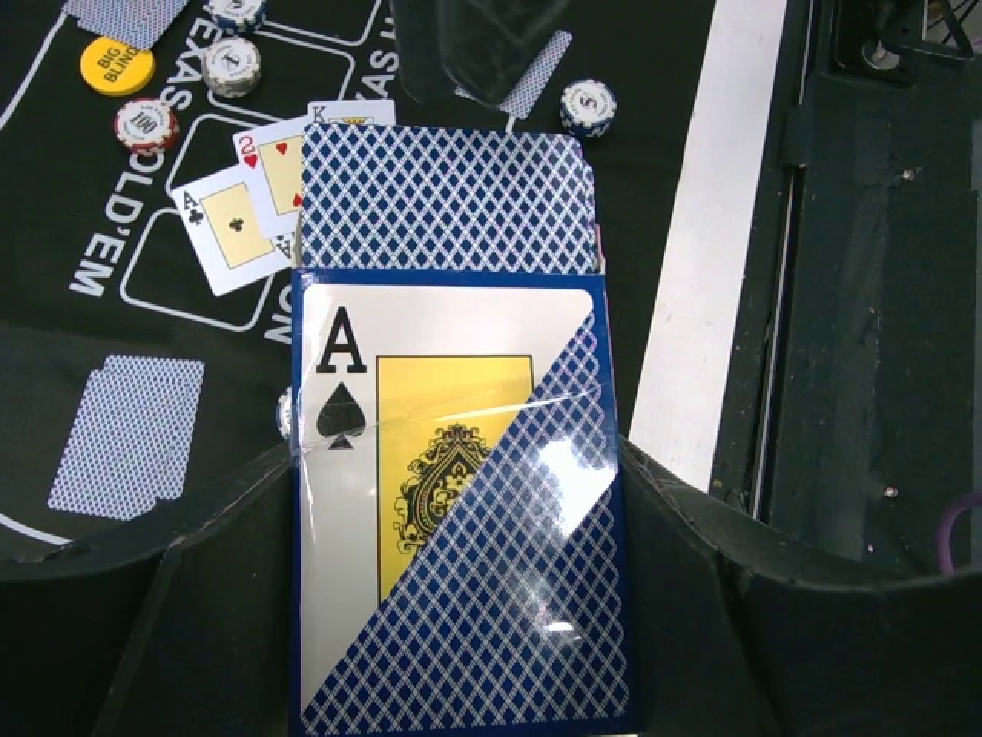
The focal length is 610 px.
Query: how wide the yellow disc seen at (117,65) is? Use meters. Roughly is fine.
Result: 0.05 meters.
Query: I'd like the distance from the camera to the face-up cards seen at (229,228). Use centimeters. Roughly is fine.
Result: 41 centimeters.
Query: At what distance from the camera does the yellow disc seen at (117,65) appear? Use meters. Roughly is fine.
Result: 0.43 meters.
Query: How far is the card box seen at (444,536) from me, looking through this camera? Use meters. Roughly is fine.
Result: 0.11 meters.
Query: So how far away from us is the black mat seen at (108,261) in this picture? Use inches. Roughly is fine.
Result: 16 inches.
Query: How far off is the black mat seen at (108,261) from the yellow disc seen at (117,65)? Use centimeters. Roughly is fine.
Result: 15 centimeters.
